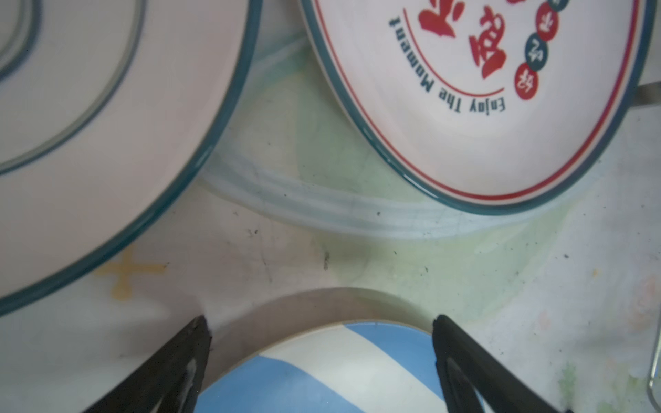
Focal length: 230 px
Input: Relative to my gripper, is the plate at (x=487, y=105) on the left or the right?
Output: Right
Input: What's the approach distance from the fingertips to the plate at (x=487, y=105) in centimeters?
Output: 6.9 centimeters
